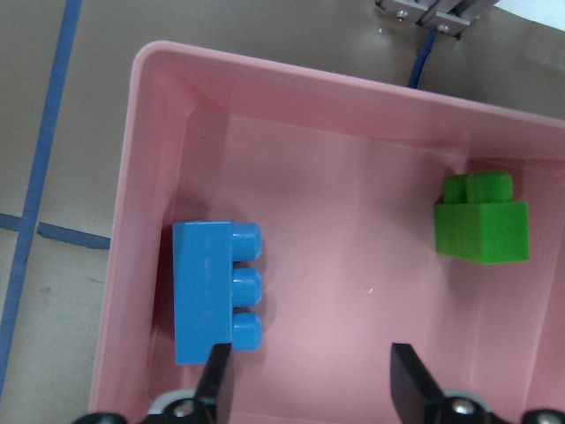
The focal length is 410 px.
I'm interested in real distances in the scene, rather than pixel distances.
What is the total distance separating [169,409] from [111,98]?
251mm

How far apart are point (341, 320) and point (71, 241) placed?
0.699 feet

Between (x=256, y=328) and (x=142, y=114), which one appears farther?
(x=256, y=328)

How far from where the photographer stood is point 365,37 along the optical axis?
0.312m

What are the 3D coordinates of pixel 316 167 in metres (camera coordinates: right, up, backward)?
(0.024, 0.035, -0.313)

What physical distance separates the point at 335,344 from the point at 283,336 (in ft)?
0.137

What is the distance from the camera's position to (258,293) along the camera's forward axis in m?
0.291

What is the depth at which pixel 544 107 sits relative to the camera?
329 mm

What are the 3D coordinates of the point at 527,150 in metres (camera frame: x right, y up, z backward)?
(0.165, 0.043, -0.278)

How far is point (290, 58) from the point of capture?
0.309 metres

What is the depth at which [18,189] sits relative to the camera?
0.298m

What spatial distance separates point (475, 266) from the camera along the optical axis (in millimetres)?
329

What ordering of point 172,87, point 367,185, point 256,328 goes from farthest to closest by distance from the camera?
point 367,185 > point 256,328 > point 172,87

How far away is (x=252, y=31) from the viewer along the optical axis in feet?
1.000

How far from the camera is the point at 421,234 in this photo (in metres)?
0.324

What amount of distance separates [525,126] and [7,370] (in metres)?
0.389

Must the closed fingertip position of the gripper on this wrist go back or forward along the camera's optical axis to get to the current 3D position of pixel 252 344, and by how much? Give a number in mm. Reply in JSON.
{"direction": "forward", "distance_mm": 128}

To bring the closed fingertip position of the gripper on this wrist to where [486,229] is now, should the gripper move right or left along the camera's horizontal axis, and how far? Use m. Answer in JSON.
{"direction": "right", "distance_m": 0.115}

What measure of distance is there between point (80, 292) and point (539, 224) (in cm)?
36.4

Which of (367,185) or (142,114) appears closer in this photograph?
(142,114)

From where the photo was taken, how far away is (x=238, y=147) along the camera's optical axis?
0.307 metres

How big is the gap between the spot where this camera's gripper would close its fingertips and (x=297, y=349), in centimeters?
16.8

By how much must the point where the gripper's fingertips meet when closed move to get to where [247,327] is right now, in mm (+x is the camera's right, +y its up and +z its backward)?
(-39, -23, -128)

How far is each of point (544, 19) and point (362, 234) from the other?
0.225 metres

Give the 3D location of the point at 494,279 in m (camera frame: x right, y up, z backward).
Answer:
(0.170, -0.053, -0.331)

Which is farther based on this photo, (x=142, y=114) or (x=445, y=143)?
(x=445, y=143)

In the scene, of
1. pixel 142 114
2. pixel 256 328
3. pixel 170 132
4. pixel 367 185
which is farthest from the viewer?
pixel 367 185
